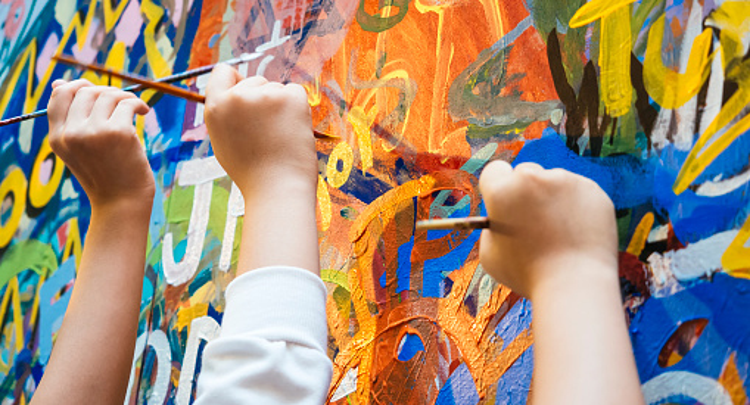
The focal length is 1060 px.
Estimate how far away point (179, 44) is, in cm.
84.5
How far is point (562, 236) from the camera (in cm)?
48.0
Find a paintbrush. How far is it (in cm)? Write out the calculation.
Pixel: (136, 80)
Edge pixels: (53, 56), (205, 99)
Size in pixels = √((205 − 53)² + (99 − 56)²) = 158 px
True size ≈ 8.5 cm
Depth = focal length × true size ÷ size in pixels = 1060 × 8.5 ÷ 158 = 57.0 cm
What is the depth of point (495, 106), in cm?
62.1
